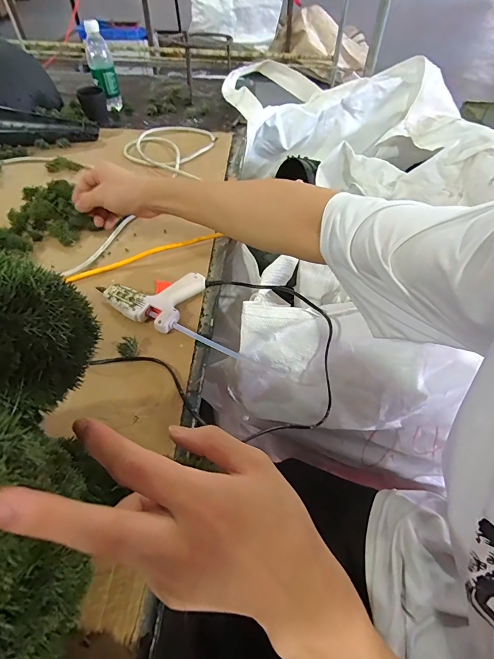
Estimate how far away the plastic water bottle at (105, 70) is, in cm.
94.0
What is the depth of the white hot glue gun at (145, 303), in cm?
51.6
